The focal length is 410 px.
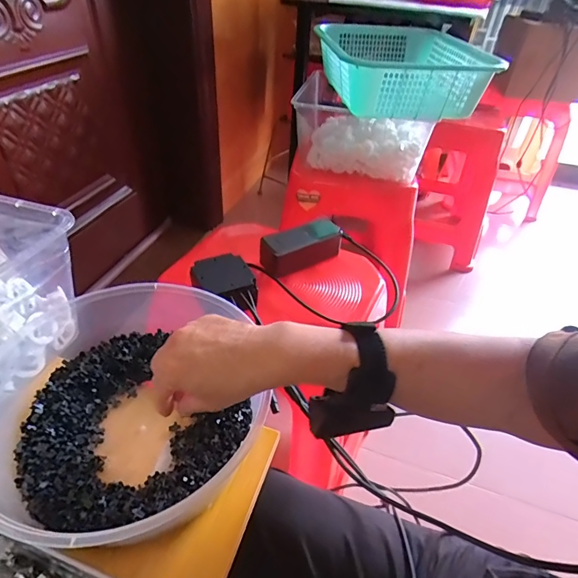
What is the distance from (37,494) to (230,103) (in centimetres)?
165.6

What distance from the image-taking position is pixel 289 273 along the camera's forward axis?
0.655m

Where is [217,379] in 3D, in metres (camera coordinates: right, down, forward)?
(-0.054, 0.068, 0.306)

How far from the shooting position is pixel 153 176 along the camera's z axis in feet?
4.727

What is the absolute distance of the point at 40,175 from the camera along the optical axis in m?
1.003

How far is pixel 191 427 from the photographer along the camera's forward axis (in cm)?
38.1

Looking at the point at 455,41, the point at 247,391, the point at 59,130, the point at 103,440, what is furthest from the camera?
the point at 59,130

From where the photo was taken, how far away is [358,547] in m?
0.391

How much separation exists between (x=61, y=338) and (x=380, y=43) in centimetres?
100.5

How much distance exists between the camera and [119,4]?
1.095m

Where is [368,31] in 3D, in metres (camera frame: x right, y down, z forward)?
(0.186, -0.604, 0.951)

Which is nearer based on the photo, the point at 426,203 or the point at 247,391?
the point at 247,391

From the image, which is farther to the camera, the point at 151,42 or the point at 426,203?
the point at 426,203

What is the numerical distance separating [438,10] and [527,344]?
3.217 feet

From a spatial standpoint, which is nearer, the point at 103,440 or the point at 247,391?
the point at 247,391

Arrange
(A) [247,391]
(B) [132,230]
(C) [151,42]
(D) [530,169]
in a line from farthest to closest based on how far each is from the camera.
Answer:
(D) [530,169] > (B) [132,230] > (C) [151,42] > (A) [247,391]

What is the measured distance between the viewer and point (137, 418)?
1.294 ft

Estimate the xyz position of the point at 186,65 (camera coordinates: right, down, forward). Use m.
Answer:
(-0.319, -0.694, 1.261)

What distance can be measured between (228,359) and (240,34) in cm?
160.9

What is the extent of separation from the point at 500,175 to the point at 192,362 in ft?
5.834

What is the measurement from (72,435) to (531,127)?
1927 millimetres

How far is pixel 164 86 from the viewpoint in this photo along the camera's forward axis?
128.3 centimetres

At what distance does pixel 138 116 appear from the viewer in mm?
1316
